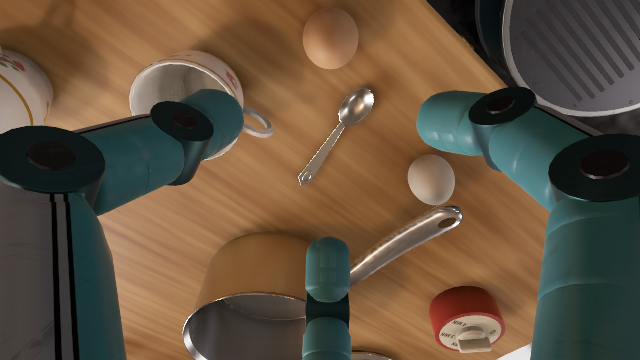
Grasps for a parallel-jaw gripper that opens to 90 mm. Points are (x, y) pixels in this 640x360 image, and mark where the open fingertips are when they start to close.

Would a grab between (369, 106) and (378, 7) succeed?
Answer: No

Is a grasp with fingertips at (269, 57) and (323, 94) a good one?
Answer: No

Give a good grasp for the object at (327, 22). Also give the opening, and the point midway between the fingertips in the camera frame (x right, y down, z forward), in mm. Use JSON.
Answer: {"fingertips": [[289, 36], [371, 36]], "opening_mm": 62, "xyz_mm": [8, -107, 288]}

